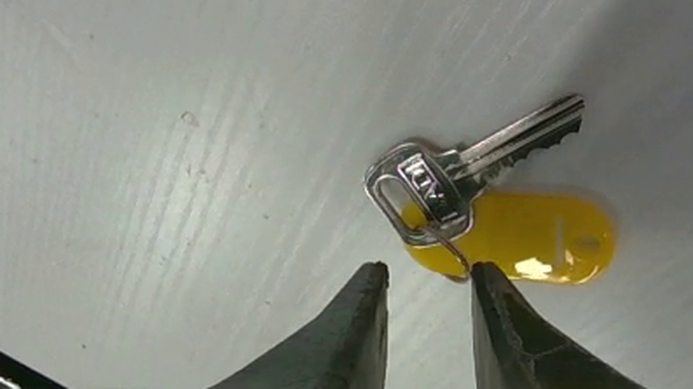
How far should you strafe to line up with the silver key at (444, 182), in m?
right: 0.003

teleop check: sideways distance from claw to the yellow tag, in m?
right: 0.026

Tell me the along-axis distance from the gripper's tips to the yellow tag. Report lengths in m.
0.007

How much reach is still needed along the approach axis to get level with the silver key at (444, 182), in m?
0.016

